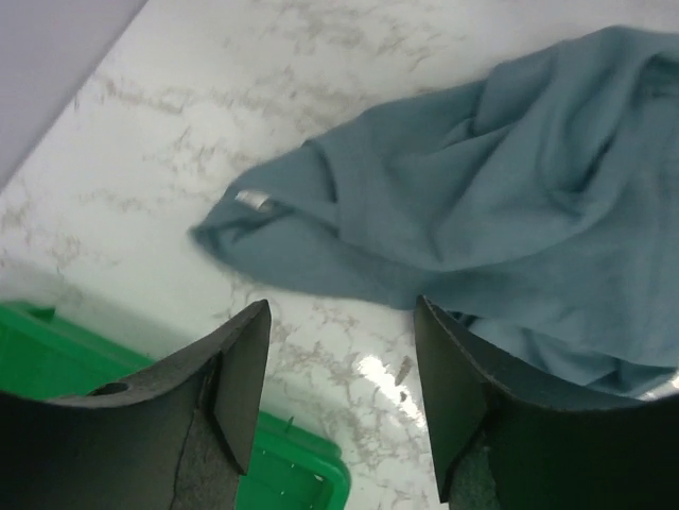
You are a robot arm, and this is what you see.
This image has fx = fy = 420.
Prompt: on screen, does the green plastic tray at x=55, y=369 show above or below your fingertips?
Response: In the shot, the green plastic tray at x=55, y=369 is below the fingertips.

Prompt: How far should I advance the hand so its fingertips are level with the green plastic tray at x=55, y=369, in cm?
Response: About 8.7 cm along the axis.

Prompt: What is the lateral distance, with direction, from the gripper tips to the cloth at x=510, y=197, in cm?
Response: Roughly 10.9 cm right.

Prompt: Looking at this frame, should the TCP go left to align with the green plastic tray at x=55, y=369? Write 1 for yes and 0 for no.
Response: 1

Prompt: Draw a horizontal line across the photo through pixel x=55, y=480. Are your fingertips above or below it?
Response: In the photo, the fingertips are above pixel x=55, y=480.

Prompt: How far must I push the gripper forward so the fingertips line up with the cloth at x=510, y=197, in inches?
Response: 4.7 in more.

